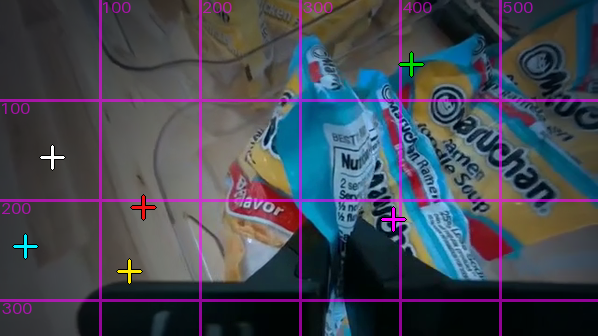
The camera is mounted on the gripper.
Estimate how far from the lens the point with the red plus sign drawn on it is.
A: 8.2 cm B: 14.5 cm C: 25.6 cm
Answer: C
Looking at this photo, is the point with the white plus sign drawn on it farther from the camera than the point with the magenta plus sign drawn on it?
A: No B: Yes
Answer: B
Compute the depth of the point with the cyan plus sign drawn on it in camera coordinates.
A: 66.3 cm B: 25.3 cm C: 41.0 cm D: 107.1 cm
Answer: B
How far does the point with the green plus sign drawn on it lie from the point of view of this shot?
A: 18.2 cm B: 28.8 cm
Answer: A
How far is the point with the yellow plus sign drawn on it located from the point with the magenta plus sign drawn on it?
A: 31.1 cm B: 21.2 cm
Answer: B
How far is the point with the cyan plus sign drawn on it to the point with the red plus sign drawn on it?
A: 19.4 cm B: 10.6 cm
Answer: B
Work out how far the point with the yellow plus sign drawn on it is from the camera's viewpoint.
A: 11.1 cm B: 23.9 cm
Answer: B
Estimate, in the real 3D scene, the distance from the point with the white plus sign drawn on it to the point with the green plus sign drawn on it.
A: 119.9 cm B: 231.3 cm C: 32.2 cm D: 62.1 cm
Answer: C
